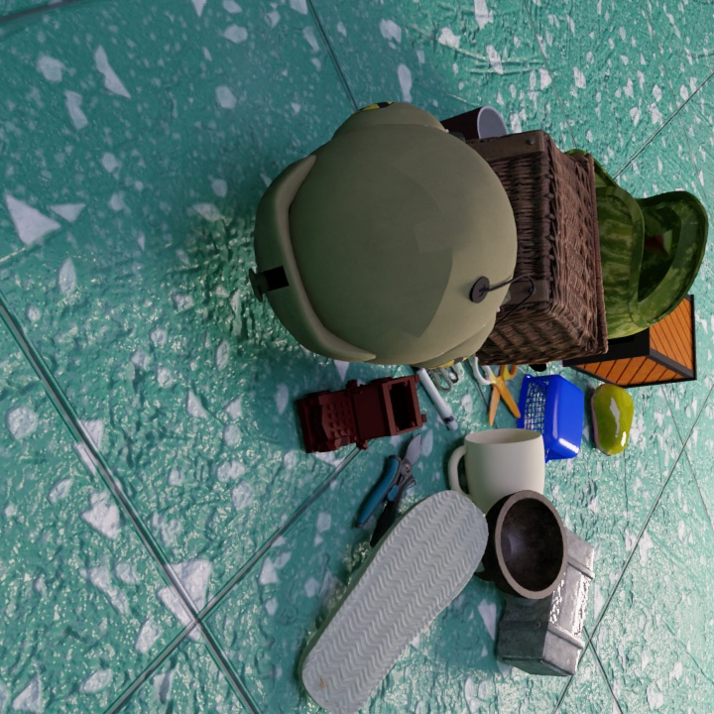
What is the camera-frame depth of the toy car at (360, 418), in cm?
96.0
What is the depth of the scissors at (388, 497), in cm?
100.0
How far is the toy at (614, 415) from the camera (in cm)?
141.0
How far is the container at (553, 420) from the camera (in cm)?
126.1
